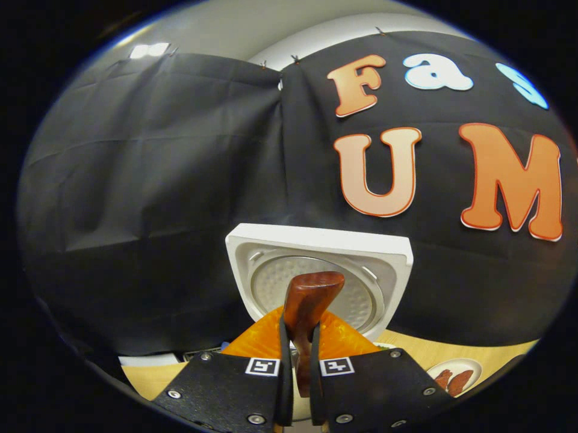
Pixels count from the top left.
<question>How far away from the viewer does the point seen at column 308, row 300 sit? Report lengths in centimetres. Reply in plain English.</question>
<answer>From the viewpoint of this photo, the point seen at column 308, row 300 is 9.1 cm away.</answer>
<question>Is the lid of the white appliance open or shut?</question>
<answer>Open</answer>
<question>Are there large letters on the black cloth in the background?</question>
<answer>Yes, there are</answer>
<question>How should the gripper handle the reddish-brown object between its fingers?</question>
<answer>Keep a firm, steady grip on it so it doesn't slip or twist, and avoid knocking it against things nearby.</answer>
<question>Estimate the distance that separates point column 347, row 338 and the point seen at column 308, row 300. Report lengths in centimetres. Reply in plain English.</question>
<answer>From point column 347, row 338 to the point seen at column 308, row 300 it is 3.8 cm.</answer>
